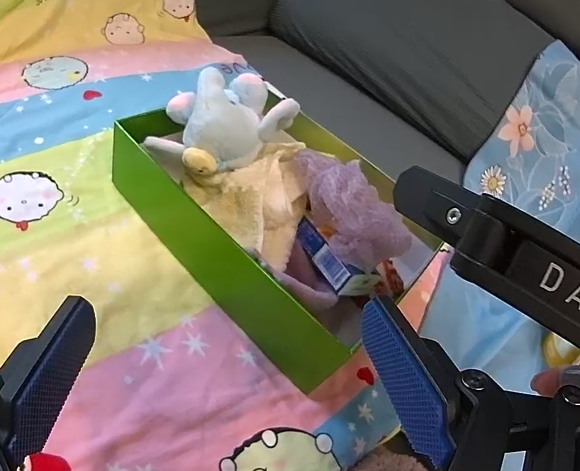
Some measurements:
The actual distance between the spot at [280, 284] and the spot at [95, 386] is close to 14.5cm.
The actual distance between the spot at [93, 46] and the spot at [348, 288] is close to 54.3cm.
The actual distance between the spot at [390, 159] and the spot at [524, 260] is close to 52.5cm.
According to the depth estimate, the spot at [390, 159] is 57.8cm from the camera.
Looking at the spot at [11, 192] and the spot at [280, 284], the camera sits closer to the spot at [280, 284].
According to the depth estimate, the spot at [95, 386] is 22.8cm from the camera.
